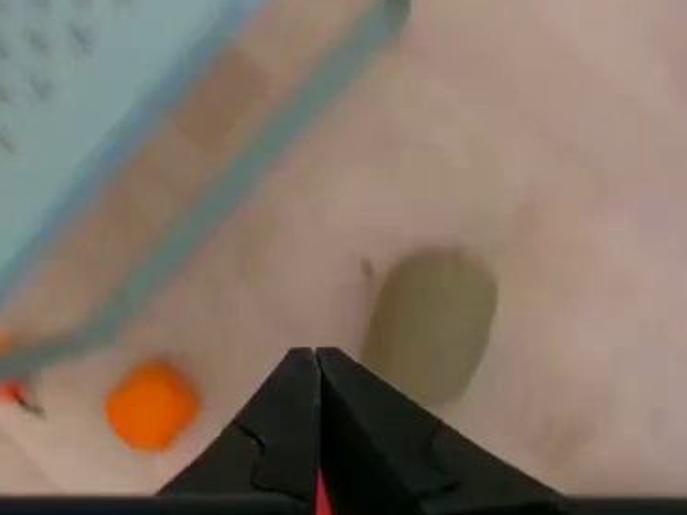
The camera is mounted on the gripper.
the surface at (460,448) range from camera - 7 cm
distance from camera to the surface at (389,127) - 28 cm
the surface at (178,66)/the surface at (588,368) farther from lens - The surface at (588,368)
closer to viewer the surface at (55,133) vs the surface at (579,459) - The surface at (55,133)
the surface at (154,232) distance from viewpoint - 29 cm
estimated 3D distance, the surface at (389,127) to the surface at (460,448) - 23 cm
